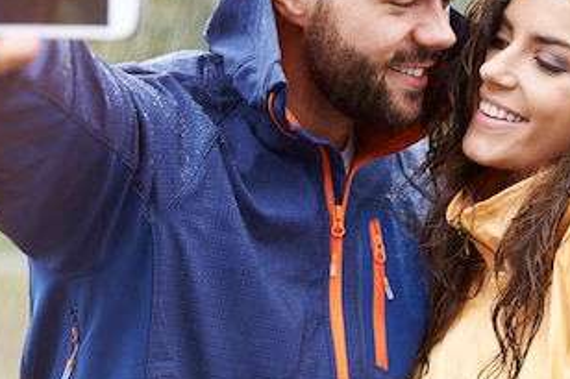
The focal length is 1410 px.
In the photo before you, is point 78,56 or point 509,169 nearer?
point 78,56

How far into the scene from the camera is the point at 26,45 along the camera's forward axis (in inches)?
62.8

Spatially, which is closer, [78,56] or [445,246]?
[78,56]

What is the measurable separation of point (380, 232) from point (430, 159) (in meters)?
0.29

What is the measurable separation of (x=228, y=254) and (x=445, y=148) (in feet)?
2.07

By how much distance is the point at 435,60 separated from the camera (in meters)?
2.74

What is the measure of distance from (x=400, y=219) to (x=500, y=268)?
26cm

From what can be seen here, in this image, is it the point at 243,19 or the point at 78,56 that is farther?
the point at 243,19

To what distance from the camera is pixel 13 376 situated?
1158cm

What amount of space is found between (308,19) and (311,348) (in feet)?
2.23

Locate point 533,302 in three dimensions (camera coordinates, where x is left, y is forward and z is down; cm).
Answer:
(-42, 234, 19)

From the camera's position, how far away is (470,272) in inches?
101

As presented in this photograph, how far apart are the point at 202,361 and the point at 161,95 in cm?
44

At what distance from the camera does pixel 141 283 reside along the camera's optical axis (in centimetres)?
227

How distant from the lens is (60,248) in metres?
2.21

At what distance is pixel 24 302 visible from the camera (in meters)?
14.5

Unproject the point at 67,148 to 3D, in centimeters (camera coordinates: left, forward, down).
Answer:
(30, 199, -6)

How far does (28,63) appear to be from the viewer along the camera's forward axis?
1.80 meters

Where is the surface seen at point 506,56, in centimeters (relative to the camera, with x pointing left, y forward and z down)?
(-40, 253, -24)

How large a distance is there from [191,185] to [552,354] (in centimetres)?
64

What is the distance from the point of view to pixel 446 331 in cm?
249
